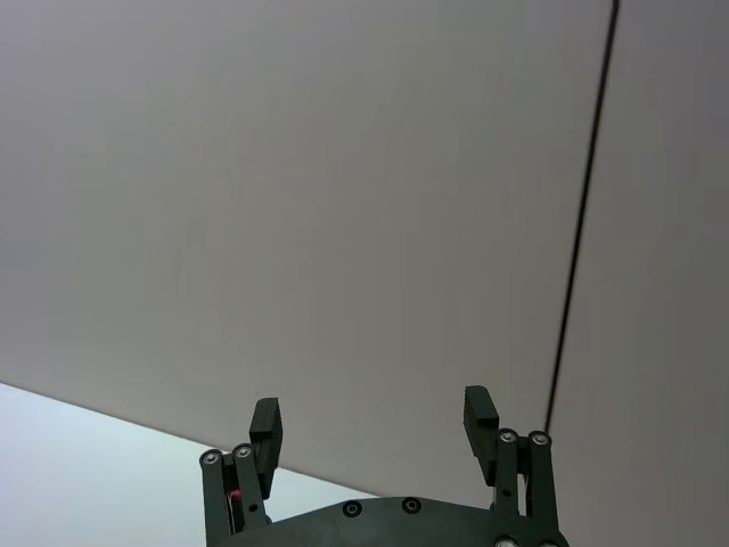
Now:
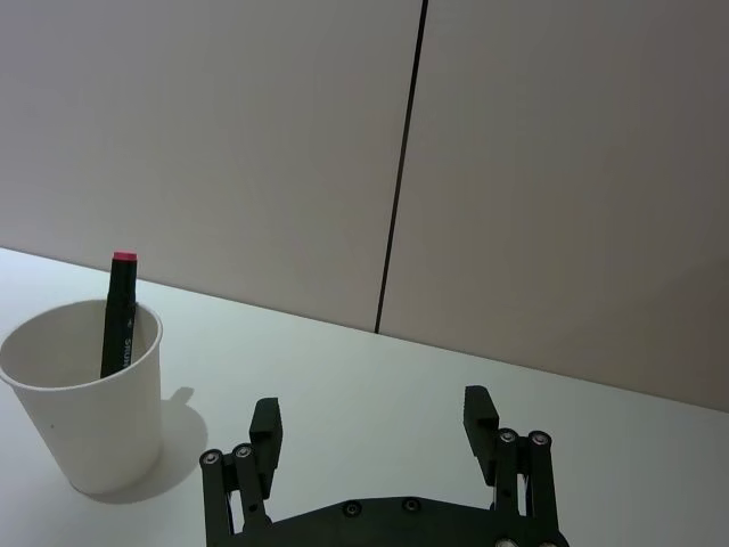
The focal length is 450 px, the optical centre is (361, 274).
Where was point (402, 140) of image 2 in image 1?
[565, 311]
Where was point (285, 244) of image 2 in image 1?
[416, 423]
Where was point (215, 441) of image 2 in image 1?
out of view
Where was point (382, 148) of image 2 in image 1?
[539, 320]
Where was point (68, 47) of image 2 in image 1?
[200, 224]
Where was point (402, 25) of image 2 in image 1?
[565, 190]
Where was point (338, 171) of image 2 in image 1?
[484, 344]
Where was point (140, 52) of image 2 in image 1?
[269, 227]
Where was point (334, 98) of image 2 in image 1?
[481, 267]
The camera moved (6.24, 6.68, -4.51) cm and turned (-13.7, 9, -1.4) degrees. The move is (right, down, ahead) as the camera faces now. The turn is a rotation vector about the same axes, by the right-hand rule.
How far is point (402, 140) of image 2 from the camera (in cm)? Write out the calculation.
Match in image 1: (565, 311)
Lens distortion: small
Corrected for the turn = (565, 311) rotated by (13.7, -9, 1.4) degrees = (486, 207)
Shift in x = 486 - 402 = 84 px
Pixels from centre = 486 - 361 = 125 px
Depth = (focal length · move right - pixels from centre · move ahead) / shift = (450 · 6.24 - 125 · (-4.51)) / 84 = (2808 - (-563.75)) / 84 = 3371.75 / 84 = 40.1 cm
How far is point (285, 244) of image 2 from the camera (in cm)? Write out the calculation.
Match in image 1: (416, 423)
Lens distortion: small
Corrected for the turn = (416, 423) rotated by (13.7, -9, 1.4) degrees = (342, 310)
Shift in y = 310 - 244 = 66 px
Pixels from centre = 310 - 274 = 36 px
Depth = (focal length · move down - pixels from centre · move ahead) / shift = (450 · 6.68 - 36 · (-4.51)) / 66 = (3006 - (-162.36)) / 66 = 3168.36 / 66 = 48.0 cm
